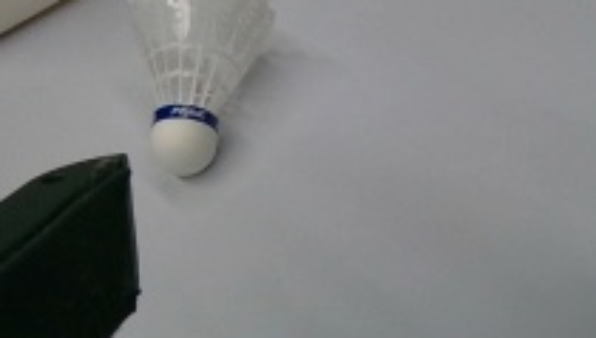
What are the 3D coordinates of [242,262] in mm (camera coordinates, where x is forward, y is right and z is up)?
(221, -18, -32)

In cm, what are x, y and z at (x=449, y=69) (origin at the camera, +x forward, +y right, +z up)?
(26.2, 6.6, 4.3)

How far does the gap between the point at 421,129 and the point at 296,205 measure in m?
0.058

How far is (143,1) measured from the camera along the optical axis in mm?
259

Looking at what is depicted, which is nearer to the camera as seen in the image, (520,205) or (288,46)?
(520,205)

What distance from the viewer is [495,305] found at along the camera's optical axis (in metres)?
0.187

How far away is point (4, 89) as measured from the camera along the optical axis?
32.6 cm

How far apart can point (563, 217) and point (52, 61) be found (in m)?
0.263

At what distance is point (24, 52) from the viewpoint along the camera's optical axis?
34.5cm

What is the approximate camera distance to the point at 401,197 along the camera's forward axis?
223mm

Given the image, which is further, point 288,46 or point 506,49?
point 288,46

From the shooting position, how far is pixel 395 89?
0.261m

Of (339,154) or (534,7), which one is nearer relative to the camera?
(339,154)

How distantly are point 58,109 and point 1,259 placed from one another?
0.265 metres

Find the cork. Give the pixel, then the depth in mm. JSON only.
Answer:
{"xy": [185, 151], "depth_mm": 242}

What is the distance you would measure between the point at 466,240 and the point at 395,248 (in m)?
0.024

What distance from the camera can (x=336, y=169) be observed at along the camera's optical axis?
239 mm

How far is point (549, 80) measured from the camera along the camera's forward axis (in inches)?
9.58
